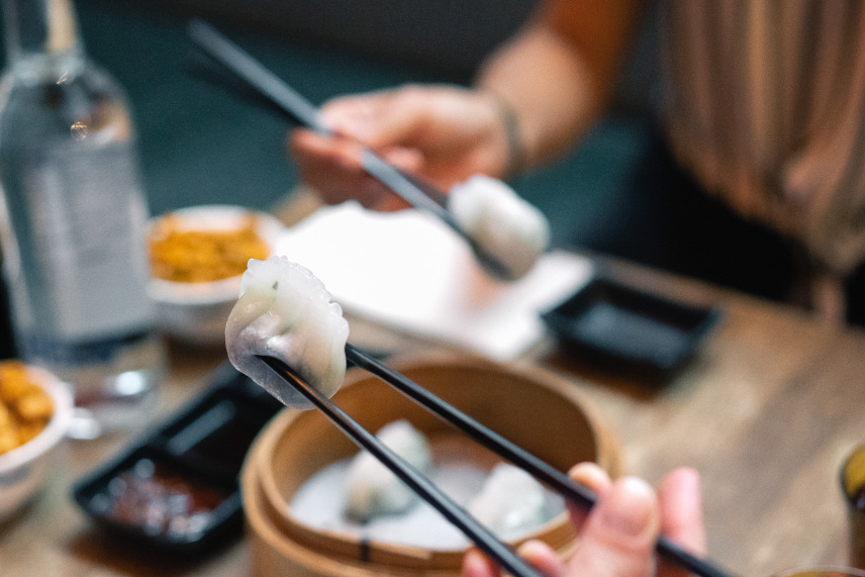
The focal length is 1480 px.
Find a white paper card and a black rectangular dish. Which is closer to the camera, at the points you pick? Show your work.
White paper card: pixel (428, 279), depth ≈ 91.7 cm
Black rectangular dish: pixel (182, 470), depth ≈ 74.6 cm
Comparison: 74.6 < 91.7
Closer: black rectangular dish
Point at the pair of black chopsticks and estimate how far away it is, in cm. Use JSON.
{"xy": [313, 122], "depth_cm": 79.4}
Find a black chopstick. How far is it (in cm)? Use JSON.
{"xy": [581, 497], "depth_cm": 53.2}
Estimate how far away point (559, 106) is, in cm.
108.4
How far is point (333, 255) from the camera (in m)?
0.926
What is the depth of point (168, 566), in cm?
70.6
